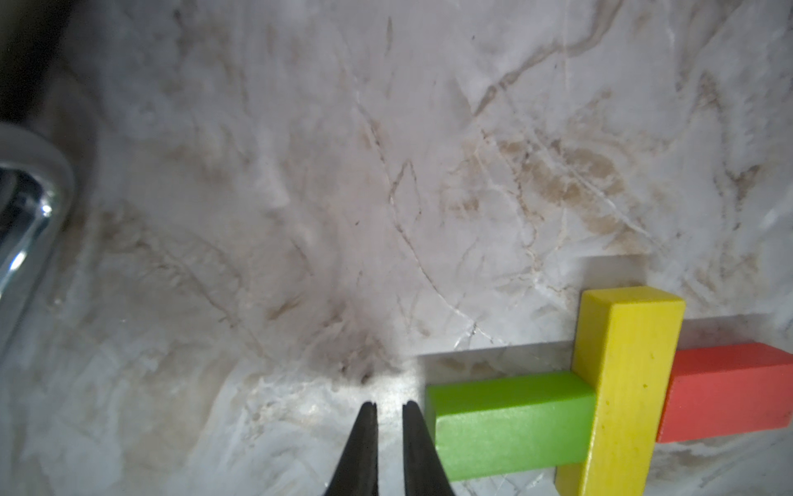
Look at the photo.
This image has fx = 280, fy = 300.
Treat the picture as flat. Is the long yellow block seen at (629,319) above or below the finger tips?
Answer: Above
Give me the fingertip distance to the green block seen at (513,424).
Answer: About 4.4 cm
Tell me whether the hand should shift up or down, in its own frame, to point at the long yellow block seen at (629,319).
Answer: Up
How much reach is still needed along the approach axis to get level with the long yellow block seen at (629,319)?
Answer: About 1.3 cm
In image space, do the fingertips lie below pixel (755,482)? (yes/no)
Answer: No
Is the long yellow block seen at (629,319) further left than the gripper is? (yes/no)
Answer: No
